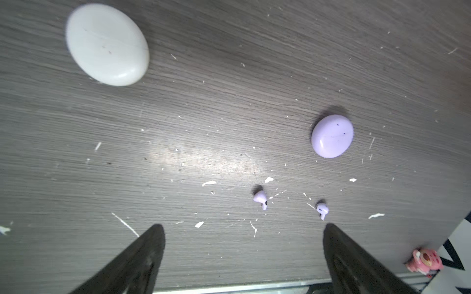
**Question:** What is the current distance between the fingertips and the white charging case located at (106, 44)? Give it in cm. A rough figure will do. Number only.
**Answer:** 15

